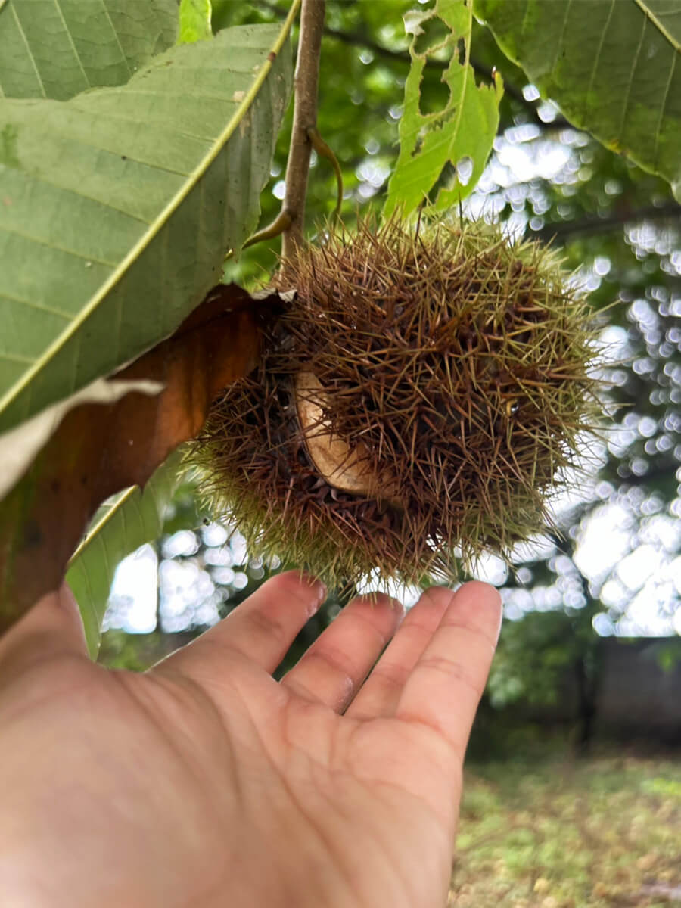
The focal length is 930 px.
Tell me if the green spiny husk @ <408, 399> would slide into a 3 inches opening without touching the sides. (Y/N) -> N
Estimate how far from the lens the green spiny husk @ <408, 399> is. (in inches) Digits only. -> 7.7
